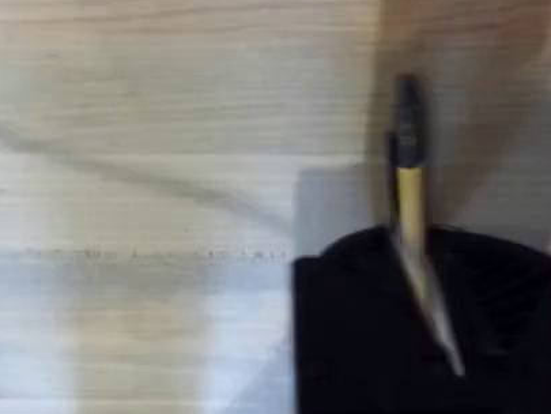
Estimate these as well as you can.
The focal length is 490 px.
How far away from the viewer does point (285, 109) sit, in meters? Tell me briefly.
Point (285, 109) has a depth from the camera of 0.184 meters.
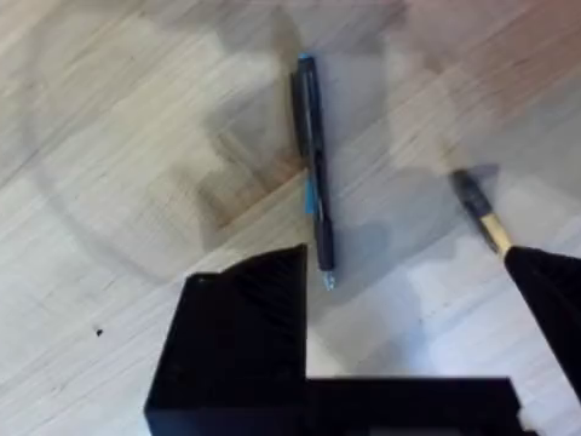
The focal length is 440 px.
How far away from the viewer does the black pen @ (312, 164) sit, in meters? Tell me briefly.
The black pen @ (312, 164) has a depth from the camera of 0.260 meters.
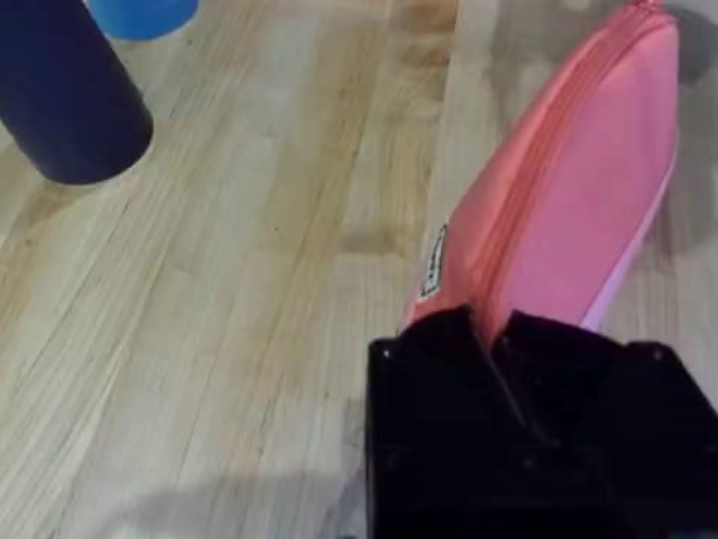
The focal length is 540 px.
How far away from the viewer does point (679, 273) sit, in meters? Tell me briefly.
Point (679, 273) has a depth from the camera of 0.294 meters.
